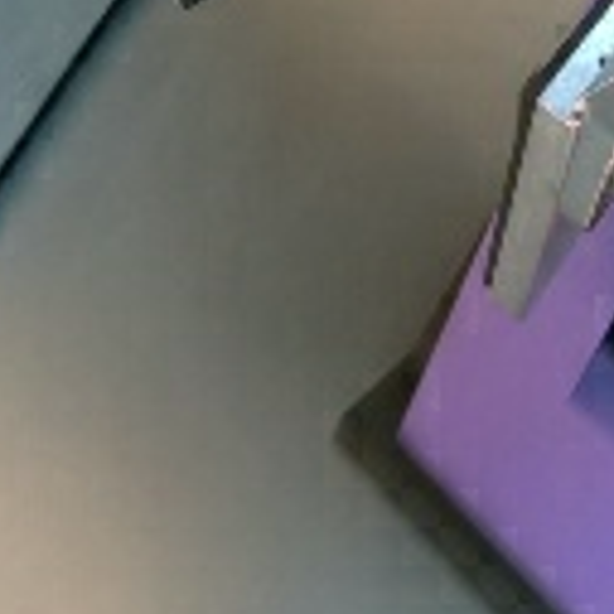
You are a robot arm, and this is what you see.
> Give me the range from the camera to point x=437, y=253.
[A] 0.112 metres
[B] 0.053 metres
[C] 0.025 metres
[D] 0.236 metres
D
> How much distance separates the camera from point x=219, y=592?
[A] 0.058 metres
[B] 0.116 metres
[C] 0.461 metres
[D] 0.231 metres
D
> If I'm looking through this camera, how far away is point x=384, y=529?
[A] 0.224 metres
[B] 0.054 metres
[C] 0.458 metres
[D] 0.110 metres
A
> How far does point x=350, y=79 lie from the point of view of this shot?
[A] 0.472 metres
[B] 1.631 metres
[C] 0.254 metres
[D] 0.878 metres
C
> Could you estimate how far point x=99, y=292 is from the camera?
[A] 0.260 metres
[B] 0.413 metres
A
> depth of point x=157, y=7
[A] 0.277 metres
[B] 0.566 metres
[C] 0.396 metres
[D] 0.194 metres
A
